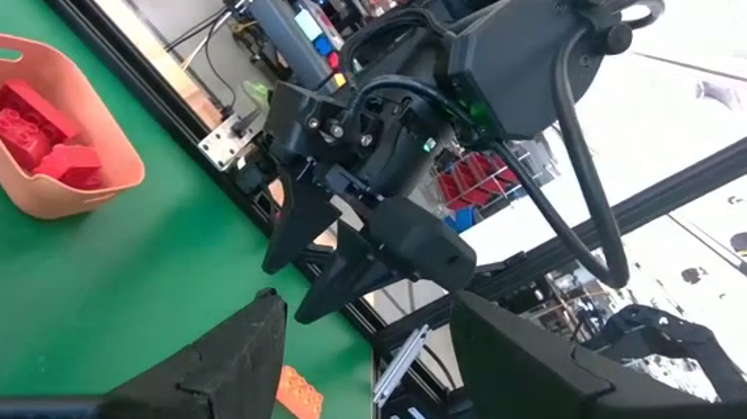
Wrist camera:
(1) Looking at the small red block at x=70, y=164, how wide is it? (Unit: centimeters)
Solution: 3.1 centimeters
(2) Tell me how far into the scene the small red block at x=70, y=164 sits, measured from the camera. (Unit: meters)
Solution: 0.339 meters
